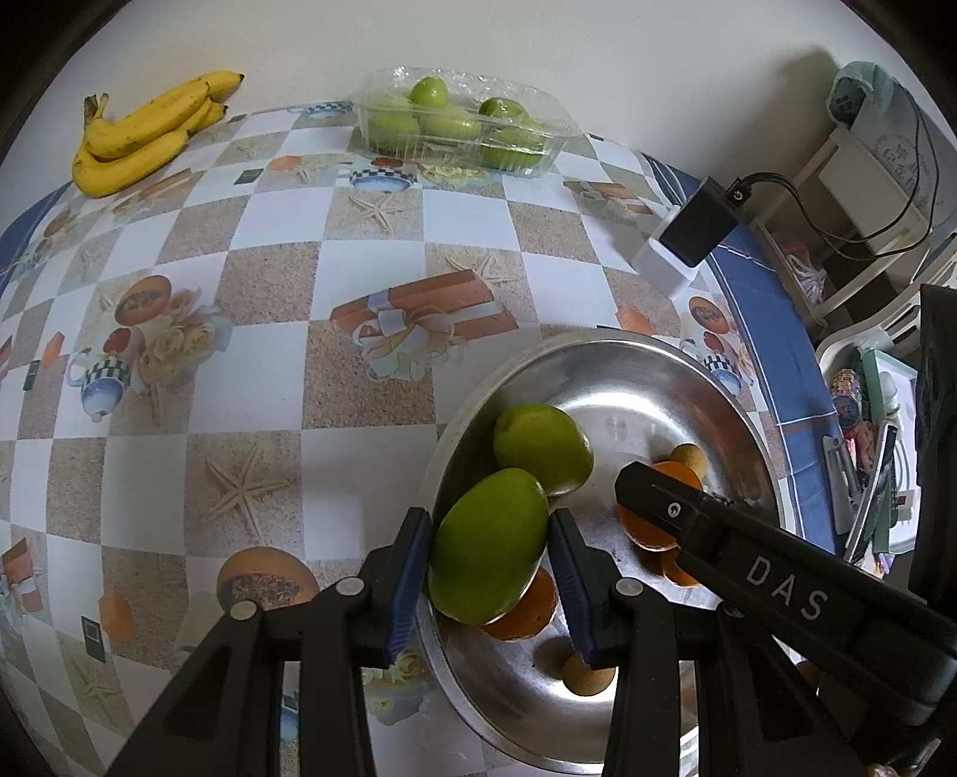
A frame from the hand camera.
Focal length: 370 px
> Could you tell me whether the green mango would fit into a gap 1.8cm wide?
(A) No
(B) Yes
A
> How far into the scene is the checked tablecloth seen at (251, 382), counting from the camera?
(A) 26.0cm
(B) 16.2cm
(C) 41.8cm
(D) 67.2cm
B
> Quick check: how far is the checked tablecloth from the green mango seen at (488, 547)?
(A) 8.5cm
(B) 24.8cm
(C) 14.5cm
C
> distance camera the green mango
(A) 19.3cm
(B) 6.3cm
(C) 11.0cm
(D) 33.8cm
C
